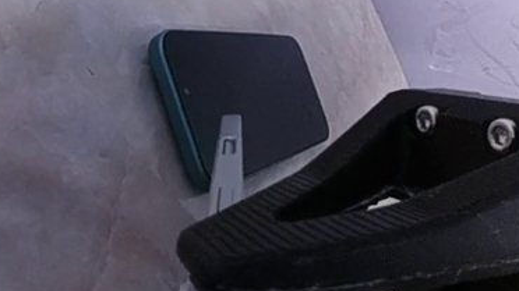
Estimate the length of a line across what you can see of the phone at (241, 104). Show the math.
Real size: about 7.0 cm
Opposite edges: (215, 31), (264, 167)
Apparent size = sqrt((264 - 215)^2 + (167 - 31)^2) = 145 px
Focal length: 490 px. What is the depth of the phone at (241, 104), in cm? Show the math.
Depth = focal length * real size / apparent size = 490 * 7.0 / 145 = 23.7 cm
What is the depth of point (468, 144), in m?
0.088
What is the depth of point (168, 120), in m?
0.203
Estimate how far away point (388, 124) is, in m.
0.098
